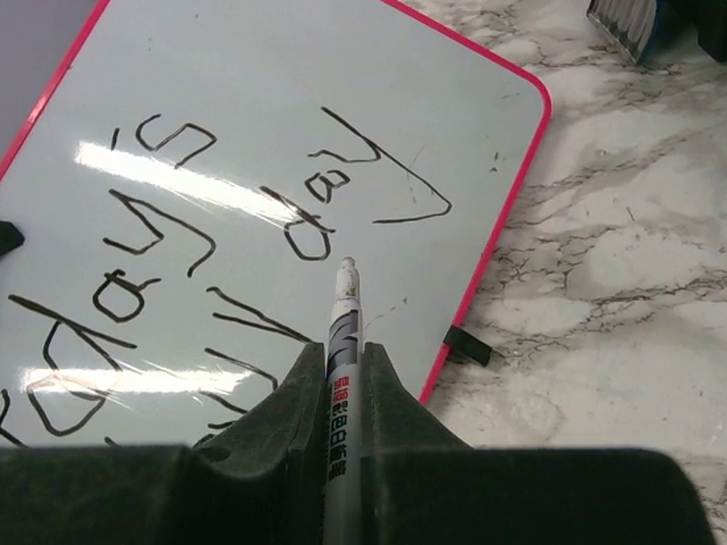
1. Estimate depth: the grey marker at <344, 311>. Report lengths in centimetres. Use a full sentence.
In this image, the depth of the grey marker at <344, 311> is roughly 15.8 centimetres.
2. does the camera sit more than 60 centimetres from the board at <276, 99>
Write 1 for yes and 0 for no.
0
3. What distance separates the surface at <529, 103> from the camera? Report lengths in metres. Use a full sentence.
The surface at <529, 103> appears at a camera distance of 0.367 metres.
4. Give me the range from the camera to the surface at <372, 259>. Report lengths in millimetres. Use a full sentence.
From the lens, the surface at <372, 259> is about 335 millimetres away.
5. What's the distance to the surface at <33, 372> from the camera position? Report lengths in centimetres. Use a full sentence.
Relative to the camera, the surface at <33, 372> sits at a depth of 30.6 centimetres.
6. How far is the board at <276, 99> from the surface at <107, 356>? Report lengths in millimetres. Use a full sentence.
The vector from the board at <276, 99> to the surface at <107, 356> has a length of 192 millimetres.
